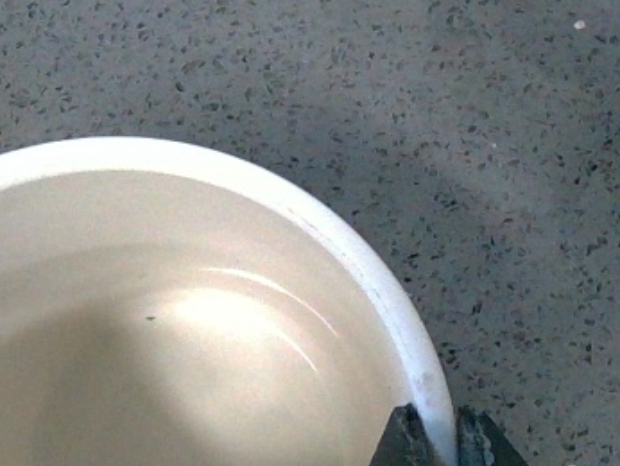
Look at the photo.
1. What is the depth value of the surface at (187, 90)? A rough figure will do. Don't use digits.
twenty-one centimetres
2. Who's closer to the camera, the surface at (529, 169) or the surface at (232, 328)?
the surface at (232, 328)
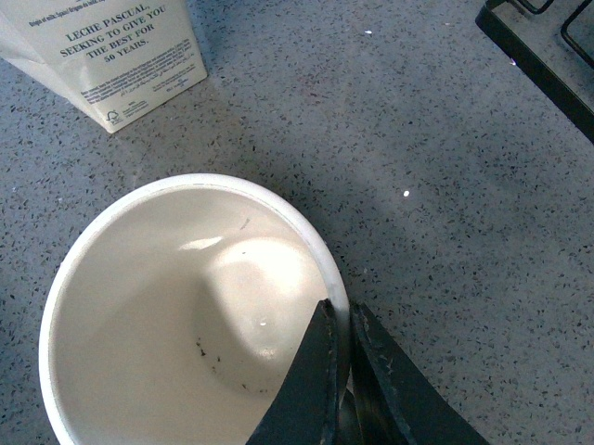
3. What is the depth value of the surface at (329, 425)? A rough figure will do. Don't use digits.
six centimetres
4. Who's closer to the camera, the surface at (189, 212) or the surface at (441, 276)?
the surface at (189, 212)
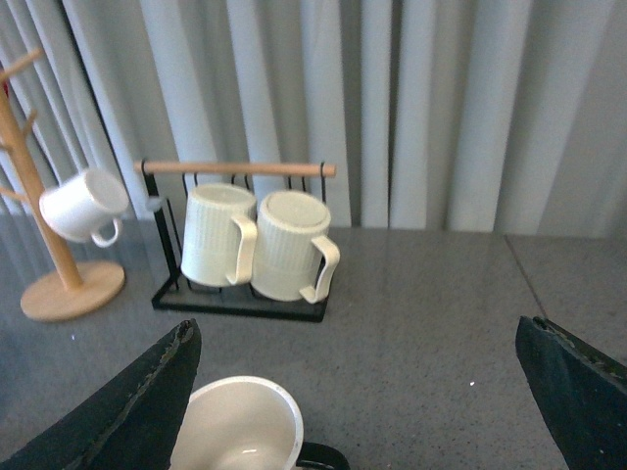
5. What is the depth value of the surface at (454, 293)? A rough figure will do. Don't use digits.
fifty-two centimetres
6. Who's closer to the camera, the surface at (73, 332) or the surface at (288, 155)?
the surface at (73, 332)
